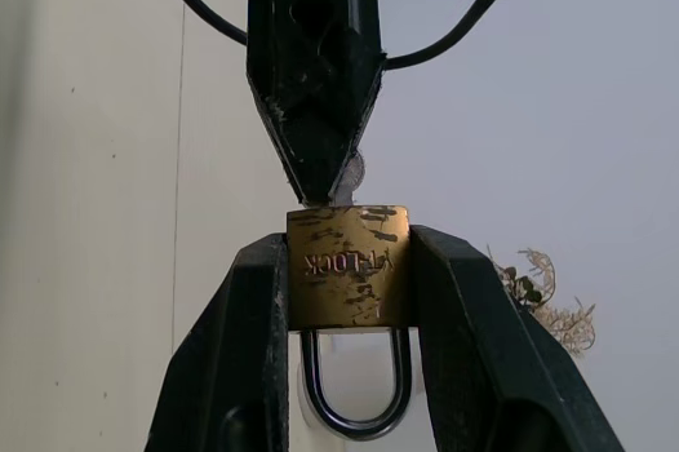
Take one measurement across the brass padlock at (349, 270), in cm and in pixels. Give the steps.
True size ~ 2.2 cm
Opposite edges: (347, 205), (351, 327)
Size in the image = sqrt((351 - 347)**2 + (327 - 205)**2) = 122 px
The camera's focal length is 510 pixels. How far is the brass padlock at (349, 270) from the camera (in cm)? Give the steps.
Distance = focal length * true size / size in the image = 510 * 2.2 / 122 = 9.2 cm
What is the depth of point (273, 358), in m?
0.07
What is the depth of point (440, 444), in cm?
7.8
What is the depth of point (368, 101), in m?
0.10
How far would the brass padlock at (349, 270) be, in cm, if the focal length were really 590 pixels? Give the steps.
Distance = focal length * true size / size in the image = 590 * 2.2 / 122 = 10.6 cm
